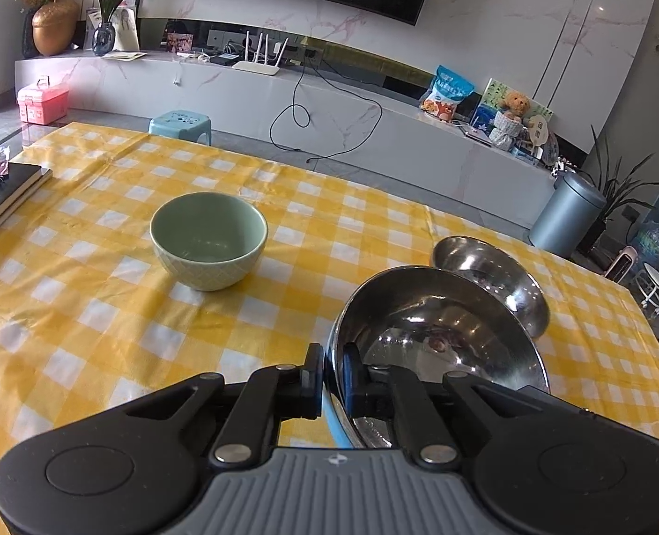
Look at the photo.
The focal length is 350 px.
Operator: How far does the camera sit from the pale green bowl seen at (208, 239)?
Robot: 306 millimeters
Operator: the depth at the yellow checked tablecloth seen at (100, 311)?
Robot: 237 millimeters
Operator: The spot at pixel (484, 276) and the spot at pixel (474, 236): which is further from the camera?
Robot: the spot at pixel (474, 236)
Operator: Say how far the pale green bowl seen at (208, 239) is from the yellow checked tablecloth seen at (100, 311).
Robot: 118 millimeters
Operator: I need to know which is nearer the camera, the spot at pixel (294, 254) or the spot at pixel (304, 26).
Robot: the spot at pixel (294, 254)
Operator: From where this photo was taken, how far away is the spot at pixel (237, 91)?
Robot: 1320 millimeters
